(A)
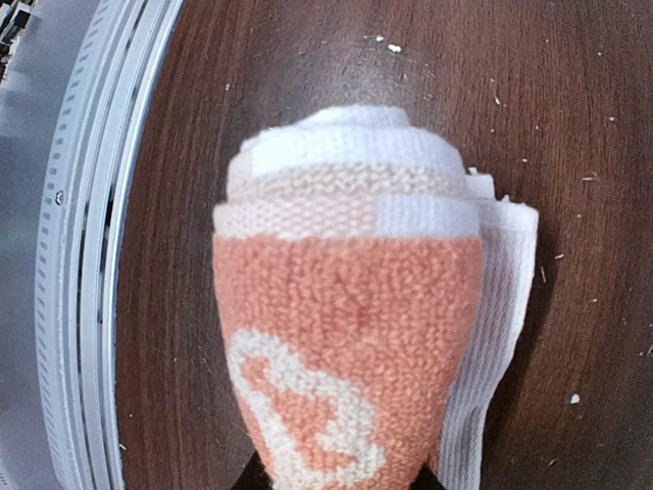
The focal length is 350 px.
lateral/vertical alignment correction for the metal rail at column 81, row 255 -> 15.1 centimetres to the left; 1.2 centimetres up
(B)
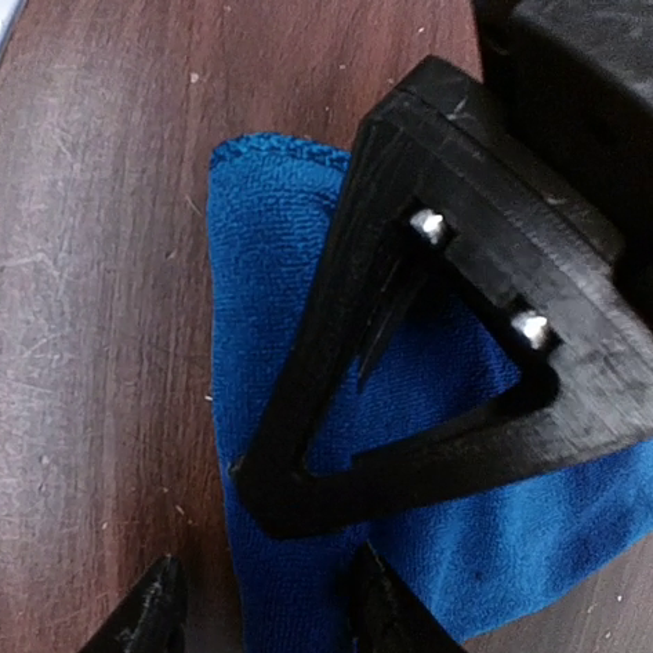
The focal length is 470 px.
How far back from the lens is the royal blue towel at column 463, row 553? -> approx. 11.0 centimetres
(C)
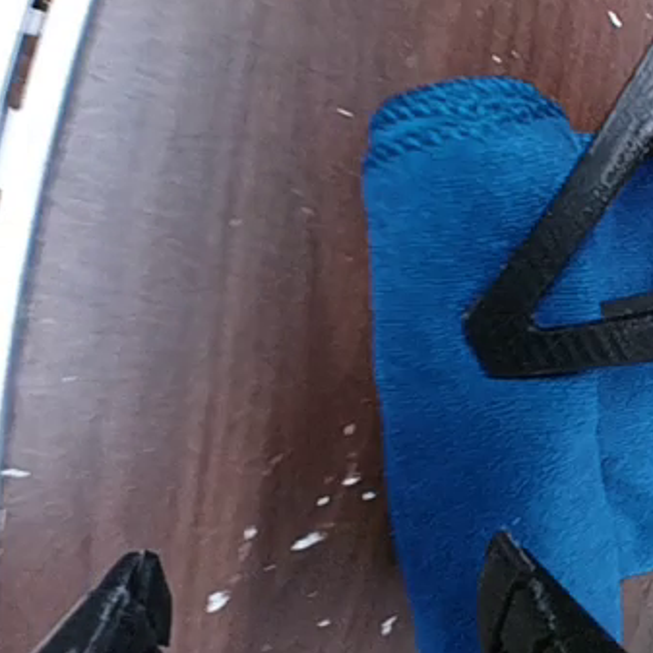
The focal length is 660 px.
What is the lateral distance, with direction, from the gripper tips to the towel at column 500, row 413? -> 3.9 centimetres to the right
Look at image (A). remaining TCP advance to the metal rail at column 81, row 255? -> approx. 9.0 centimetres
